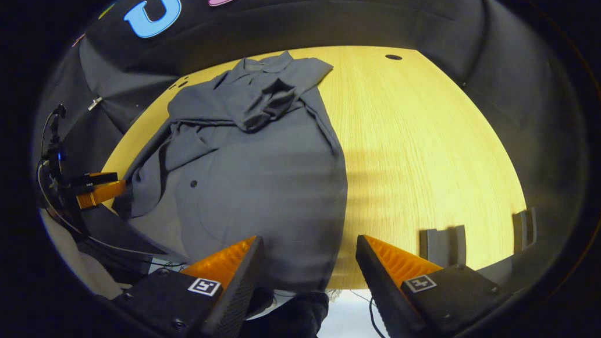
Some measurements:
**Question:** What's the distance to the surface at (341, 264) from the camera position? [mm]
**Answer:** approximately 164 millimeters

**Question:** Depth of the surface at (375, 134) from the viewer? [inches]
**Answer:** approximately 10.2 inches

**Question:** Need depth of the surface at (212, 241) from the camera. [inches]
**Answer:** approximately 7.6 inches

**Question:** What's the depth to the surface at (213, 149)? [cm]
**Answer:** approximately 28.5 centimeters

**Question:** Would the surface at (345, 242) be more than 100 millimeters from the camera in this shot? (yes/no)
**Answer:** yes

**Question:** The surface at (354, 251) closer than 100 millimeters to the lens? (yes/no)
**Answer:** no

